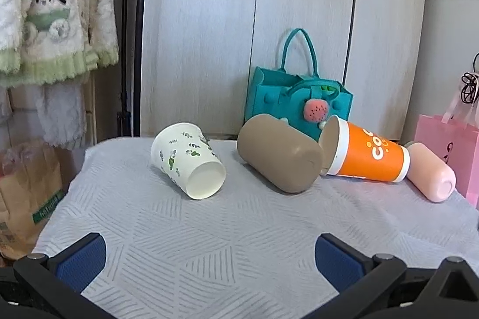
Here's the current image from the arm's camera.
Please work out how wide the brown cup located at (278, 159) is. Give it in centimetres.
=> Around 7.1 centimetres across.
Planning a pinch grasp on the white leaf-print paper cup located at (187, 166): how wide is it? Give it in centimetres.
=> Just about 6.4 centimetres.
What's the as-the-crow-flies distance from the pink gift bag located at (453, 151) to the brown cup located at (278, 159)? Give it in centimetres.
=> approx 81.5 centimetres
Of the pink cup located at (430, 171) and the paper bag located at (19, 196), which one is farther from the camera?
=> The paper bag sits farther back.
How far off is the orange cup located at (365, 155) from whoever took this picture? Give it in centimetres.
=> Estimated at 41.7 centimetres.
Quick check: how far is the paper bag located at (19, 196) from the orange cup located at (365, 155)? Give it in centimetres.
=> Somewhere around 88.1 centimetres.
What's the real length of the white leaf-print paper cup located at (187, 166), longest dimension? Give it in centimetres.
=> Probably 9.8 centimetres.
